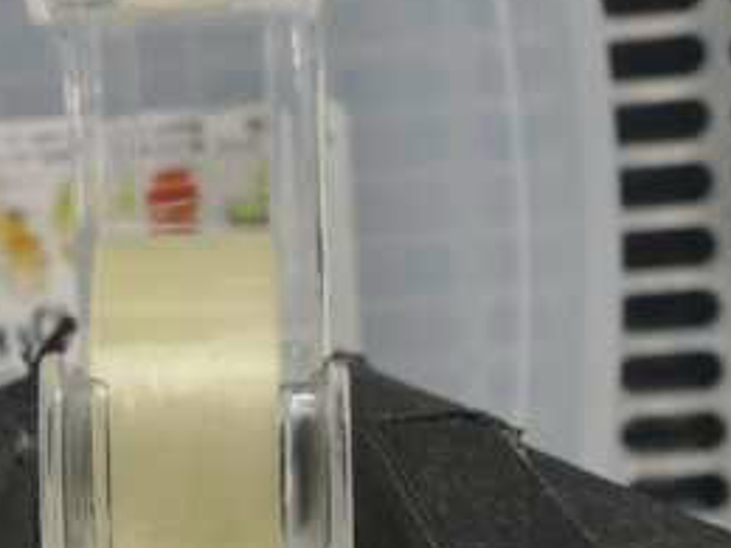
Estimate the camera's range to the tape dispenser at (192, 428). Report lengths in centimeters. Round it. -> around 14 cm
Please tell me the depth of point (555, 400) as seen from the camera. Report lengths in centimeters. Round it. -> around 34 cm
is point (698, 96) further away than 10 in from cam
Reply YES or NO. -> YES
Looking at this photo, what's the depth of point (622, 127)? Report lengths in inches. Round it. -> around 16 in
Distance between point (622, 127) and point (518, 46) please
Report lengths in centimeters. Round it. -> around 9 cm
